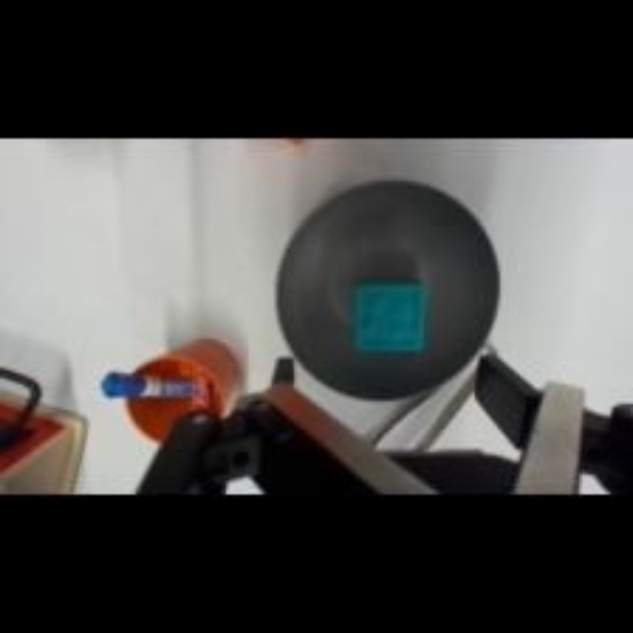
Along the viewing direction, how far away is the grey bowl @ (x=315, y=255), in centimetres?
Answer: 30.1
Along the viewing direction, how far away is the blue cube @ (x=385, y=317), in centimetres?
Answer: 27.9
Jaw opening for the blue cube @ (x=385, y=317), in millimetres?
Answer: 55
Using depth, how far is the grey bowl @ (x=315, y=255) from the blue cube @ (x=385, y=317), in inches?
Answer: 3.3
